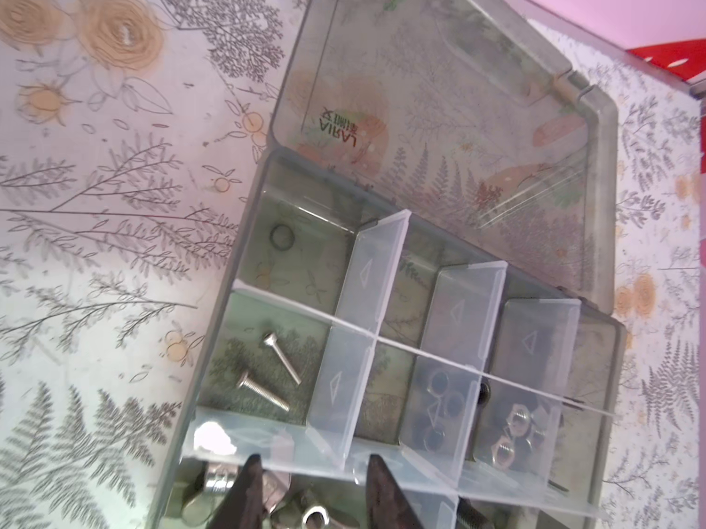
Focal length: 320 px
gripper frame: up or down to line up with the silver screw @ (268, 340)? Down
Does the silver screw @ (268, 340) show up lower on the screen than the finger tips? No
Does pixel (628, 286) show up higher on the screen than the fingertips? Yes
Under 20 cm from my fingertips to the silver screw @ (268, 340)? Yes
